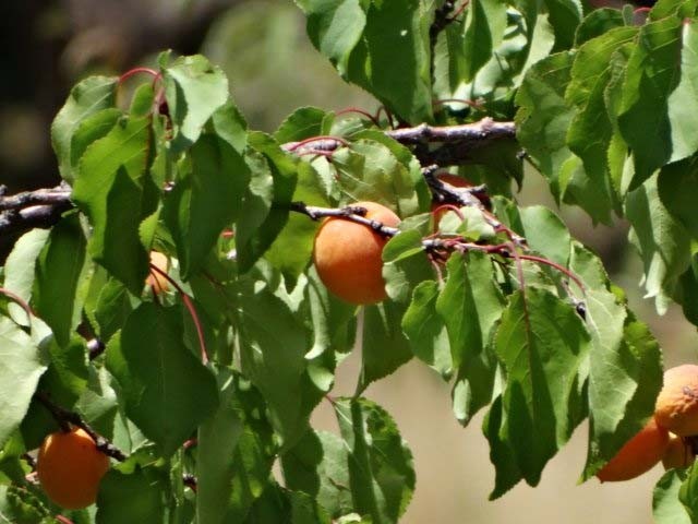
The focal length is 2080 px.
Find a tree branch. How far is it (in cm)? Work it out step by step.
Pixel: (80, 423)
Edge pixels: (34, 393), (124, 460)
Size in the image = √((124 - 34)² + (460 - 393)²) = 112 px
Actual size ≈ 5.2 cm
Distance from the camera = focal length × actual size / size in the image = 2080 × 5.2 / 112 = 96.6 cm
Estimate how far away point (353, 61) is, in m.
1.021
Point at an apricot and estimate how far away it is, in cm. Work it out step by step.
Pixel: (353, 255)
Edge pixels: (347, 301), (361, 202)
Size in the image = √((361 - 347)² + (301 - 202)²) = 100 px
Actual size ≈ 4.2 cm
Distance from the camera = focal length × actual size / size in the image = 2080 × 4.2 / 100 = 87.4 cm
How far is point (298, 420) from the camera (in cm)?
91.5
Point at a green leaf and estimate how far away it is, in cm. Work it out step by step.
Pixel: (614, 365)
Edge pixels: (597, 258), (616, 452)
Size in the image = √((616 - 597)² + (452 - 258)²) = 195 px
Actual size ≈ 7.9 cm
Distance from the camera = focal length × actual size / size in the image = 2080 × 7.9 / 195 = 84.3 cm
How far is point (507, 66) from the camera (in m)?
1.085
